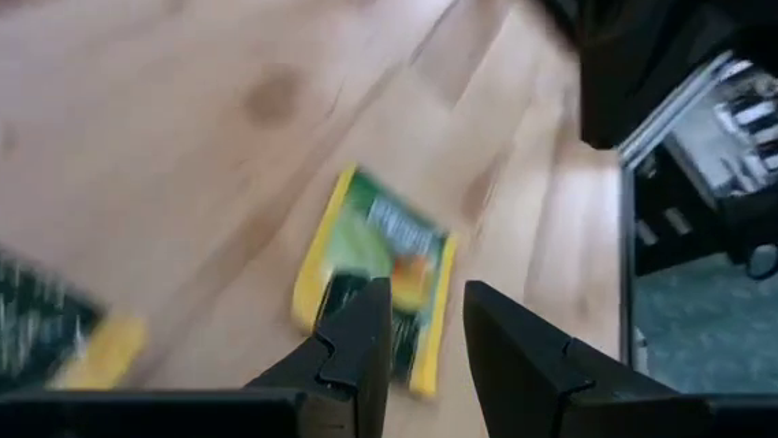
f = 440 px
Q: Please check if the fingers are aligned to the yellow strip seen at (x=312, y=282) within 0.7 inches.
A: No
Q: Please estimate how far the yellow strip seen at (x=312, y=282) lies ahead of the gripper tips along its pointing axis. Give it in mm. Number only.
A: 42
